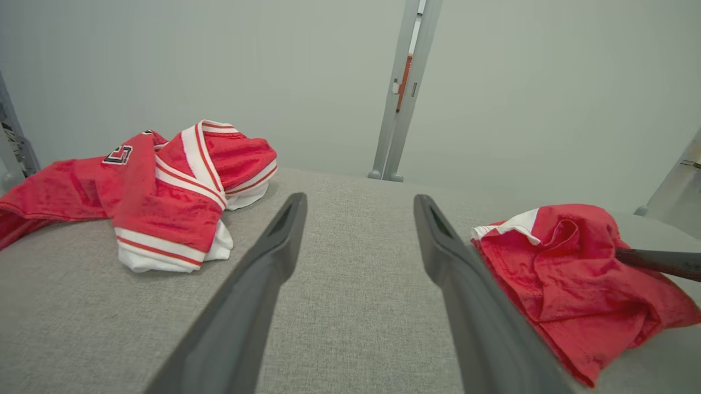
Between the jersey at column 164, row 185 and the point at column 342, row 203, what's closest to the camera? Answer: The jersey at column 164, row 185
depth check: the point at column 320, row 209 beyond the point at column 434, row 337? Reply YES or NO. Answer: YES
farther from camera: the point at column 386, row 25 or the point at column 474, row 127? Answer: The point at column 474, row 127
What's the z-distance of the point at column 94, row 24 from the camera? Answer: Approx. 23.3 inches
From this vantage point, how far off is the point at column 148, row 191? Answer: Approx. 9.1 inches
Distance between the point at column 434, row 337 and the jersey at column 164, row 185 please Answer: Approx. 11.2 inches
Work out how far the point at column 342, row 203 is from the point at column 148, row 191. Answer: Approx. 8.7 inches
